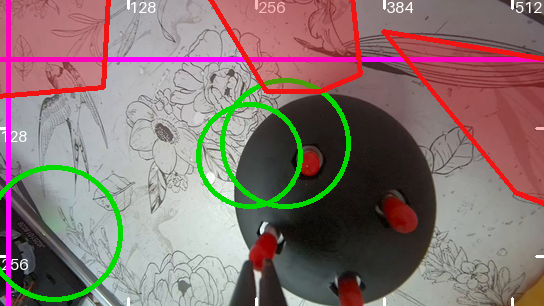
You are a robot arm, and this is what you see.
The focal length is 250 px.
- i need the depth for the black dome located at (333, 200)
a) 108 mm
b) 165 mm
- a
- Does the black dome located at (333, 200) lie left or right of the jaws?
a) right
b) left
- a
